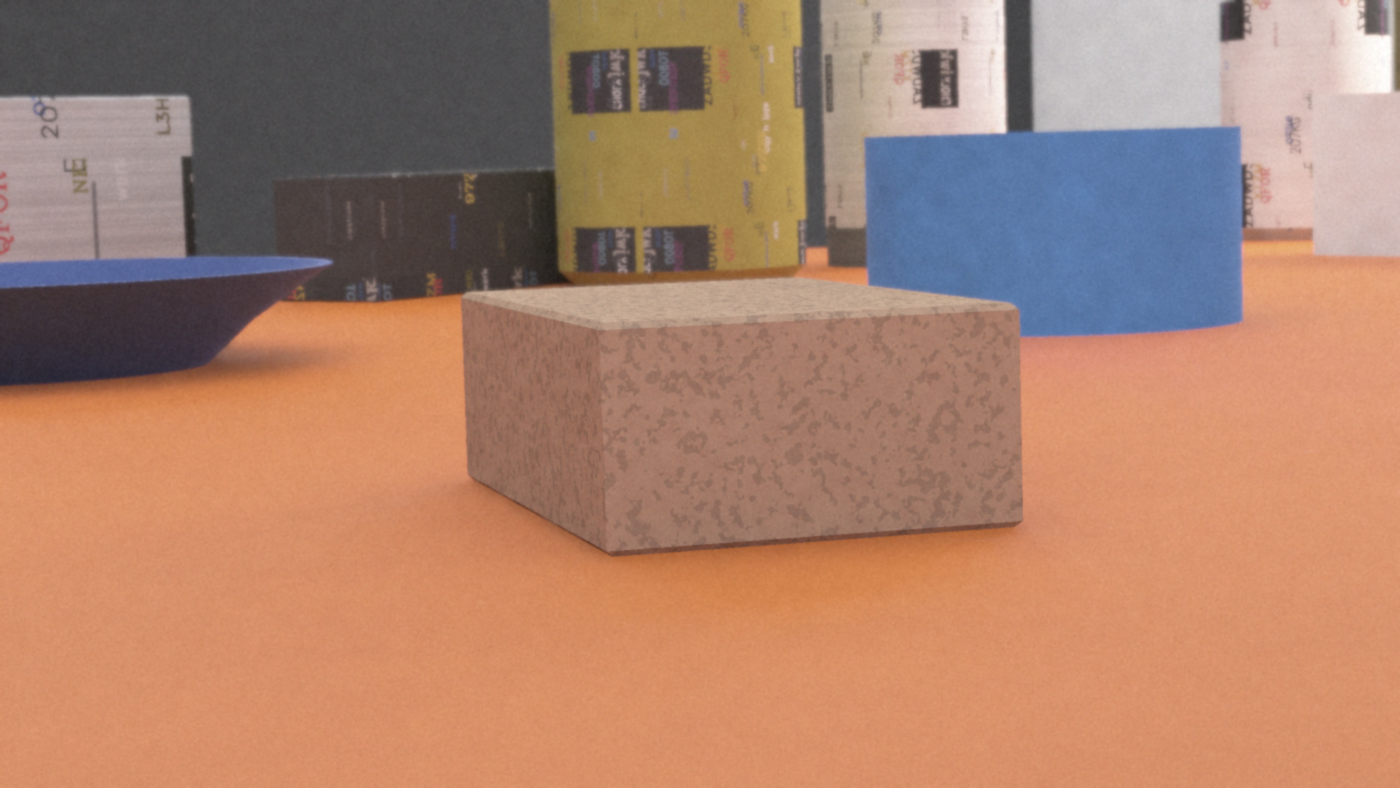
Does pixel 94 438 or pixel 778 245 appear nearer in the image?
pixel 94 438

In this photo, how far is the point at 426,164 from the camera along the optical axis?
2.158m

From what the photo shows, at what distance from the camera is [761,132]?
87.6 centimetres

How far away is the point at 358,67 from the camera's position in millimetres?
2151

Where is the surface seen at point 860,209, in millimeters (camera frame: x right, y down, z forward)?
(60, -69, 981)

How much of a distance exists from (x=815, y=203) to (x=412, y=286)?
4.337ft

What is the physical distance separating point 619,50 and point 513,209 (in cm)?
7.2

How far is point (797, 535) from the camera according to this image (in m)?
0.310

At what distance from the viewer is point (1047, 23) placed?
317.0 centimetres

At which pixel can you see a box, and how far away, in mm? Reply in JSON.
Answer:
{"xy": [420, 233], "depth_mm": 862}

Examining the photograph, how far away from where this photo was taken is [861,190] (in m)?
0.980

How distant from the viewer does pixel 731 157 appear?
870mm

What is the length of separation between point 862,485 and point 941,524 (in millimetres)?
11

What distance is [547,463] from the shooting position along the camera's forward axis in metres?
0.330

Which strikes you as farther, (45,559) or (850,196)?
(850,196)

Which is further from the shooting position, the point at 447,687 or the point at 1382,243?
the point at 1382,243

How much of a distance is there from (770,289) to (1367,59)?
794 mm

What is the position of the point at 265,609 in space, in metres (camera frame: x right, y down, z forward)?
(-0.045, 0.023, 0.276)
